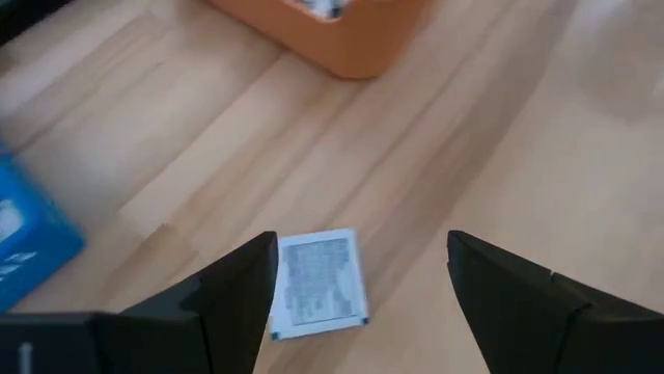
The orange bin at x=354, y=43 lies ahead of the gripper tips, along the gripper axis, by nine centimetres.
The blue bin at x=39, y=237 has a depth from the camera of fourteen centimetres.
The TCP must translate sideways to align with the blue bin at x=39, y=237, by thirteen centimetres left.
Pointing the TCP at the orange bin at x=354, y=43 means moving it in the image up.
